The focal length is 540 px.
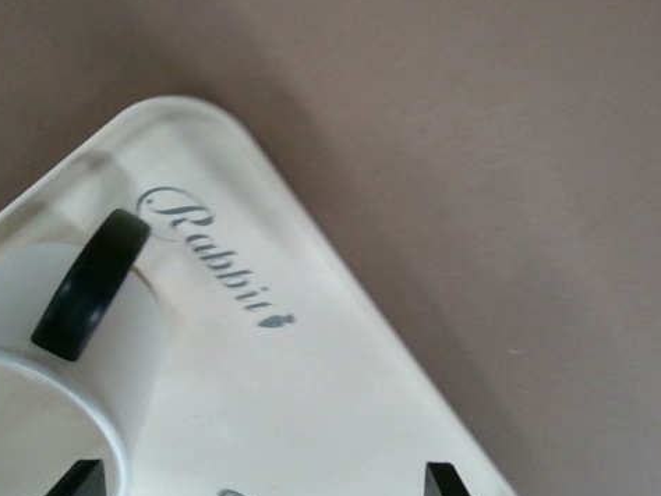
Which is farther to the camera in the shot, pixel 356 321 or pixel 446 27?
pixel 356 321

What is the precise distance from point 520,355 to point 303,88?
164mm

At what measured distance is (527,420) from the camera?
285 millimetres

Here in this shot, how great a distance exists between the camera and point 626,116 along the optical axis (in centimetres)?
22.0

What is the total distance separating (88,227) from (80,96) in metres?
0.053

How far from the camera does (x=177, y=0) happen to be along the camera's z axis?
19.4cm

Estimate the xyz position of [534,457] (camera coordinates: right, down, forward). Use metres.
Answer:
(0.113, 0.117, 0.297)

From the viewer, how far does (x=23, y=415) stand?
0.710 feet

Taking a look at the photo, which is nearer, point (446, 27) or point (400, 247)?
point (446, 27)

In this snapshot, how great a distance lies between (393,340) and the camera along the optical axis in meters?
0.256

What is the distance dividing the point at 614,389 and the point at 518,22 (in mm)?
188

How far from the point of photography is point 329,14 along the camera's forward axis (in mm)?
199

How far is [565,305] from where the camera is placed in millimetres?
256

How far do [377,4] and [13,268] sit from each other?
0.167 metres

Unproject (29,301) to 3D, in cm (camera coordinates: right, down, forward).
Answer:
(-10.2, 1.8, 17.7)

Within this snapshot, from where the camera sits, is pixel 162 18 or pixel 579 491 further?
pixel 579 491

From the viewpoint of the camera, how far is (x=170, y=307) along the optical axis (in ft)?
0.798

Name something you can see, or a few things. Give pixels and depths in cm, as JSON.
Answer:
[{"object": "cup", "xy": [3, 393], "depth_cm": 21.7}]
